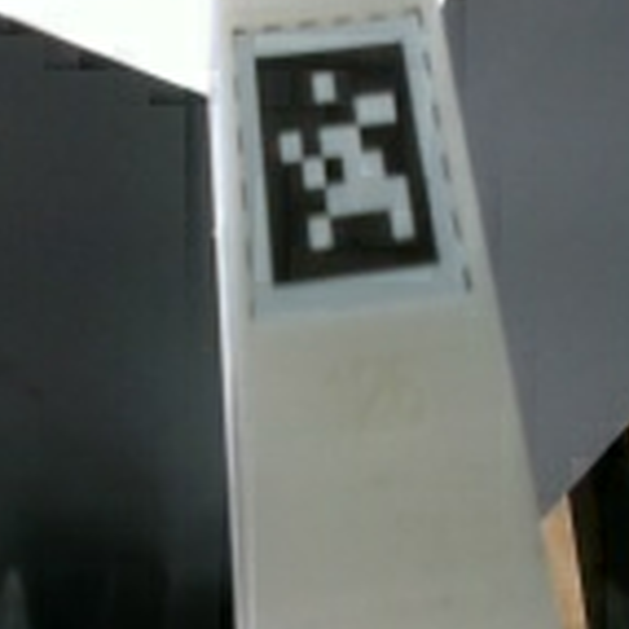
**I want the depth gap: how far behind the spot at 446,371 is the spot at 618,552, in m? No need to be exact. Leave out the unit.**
0.63

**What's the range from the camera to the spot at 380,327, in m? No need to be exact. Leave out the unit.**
0.08

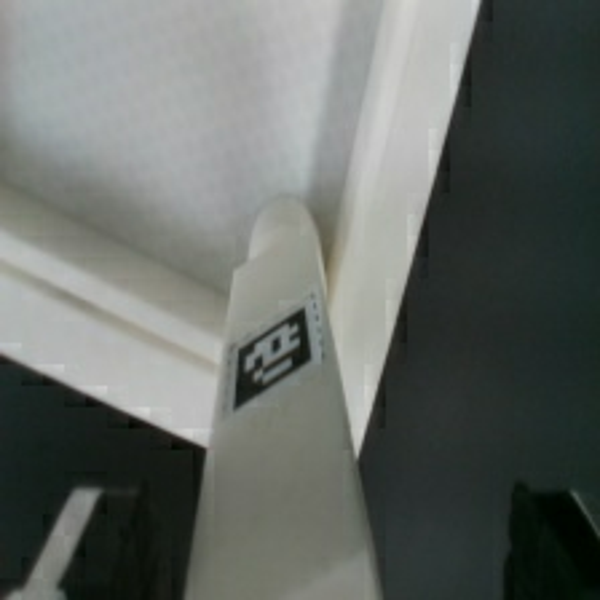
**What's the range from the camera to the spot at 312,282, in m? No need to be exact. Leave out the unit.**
0.13

